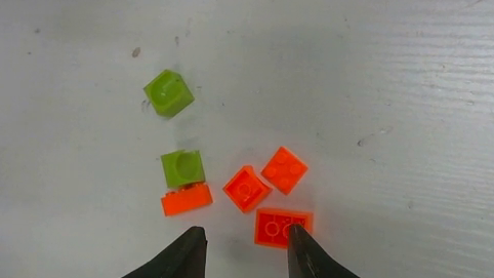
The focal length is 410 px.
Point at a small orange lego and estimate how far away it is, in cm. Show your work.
Position in the image: (245, 189)
Edge pixels: (234, 175), (258, 202)
Size in the image = sqrt((258 - 234)**2 + (202 - 175)**2) = 36 px
Physical size ~ 1.7 cm
Depth = focal length * physical size / size in the image = 410 * 1.7 / 36 = 19.4 cm
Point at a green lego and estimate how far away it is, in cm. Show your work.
Position in the image: (168, 93)
Edge pixels: (158, 76), (178, 111)
Size in the image = sqrt((178 - 158)**2 + (111 - 76)**2) = 40 px
Physical size ~ 1.9 cm
Depth = focal length * physical size / size in the image = 410 * 1.9 / 40 = 19.5 cm
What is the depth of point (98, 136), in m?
0.219
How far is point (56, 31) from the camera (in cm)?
22.6
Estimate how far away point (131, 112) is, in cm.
21.2
